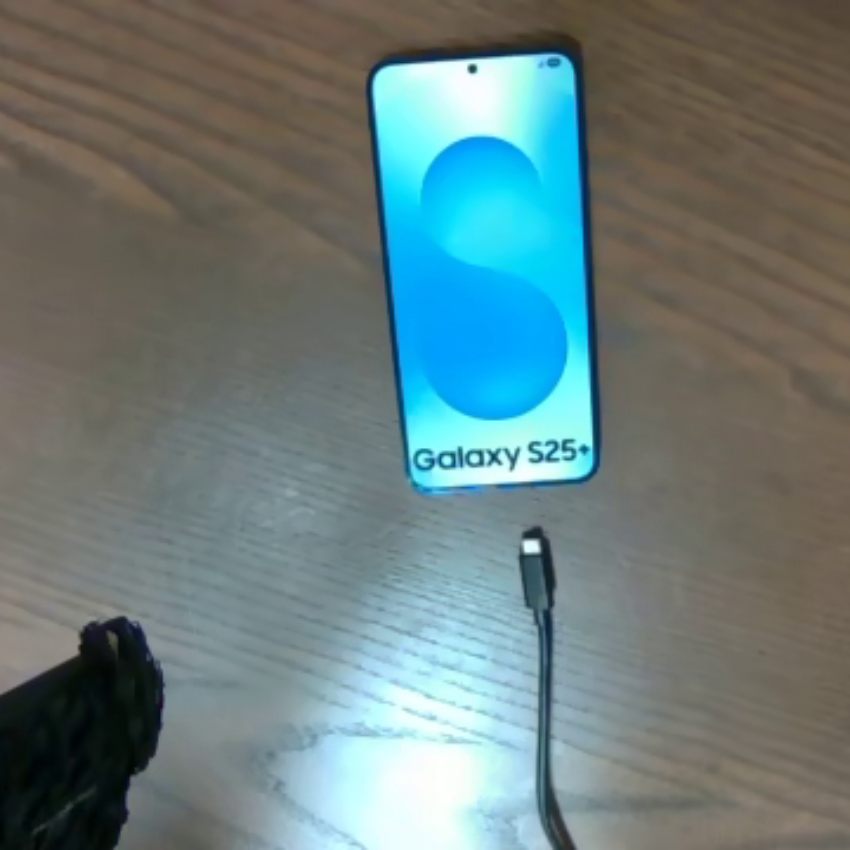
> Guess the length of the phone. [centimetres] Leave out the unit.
15.4
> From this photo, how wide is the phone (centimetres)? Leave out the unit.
7.4
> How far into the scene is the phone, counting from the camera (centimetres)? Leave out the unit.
26.6
